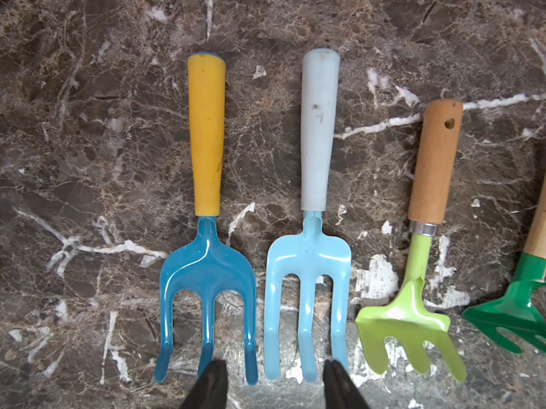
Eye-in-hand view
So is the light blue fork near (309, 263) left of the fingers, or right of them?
right
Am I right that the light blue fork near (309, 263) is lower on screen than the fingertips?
no
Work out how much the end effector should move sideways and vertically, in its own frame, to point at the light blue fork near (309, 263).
right by 2.6 centimeters and down by 3.2 centimeters
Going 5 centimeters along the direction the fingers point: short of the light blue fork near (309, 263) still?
yes
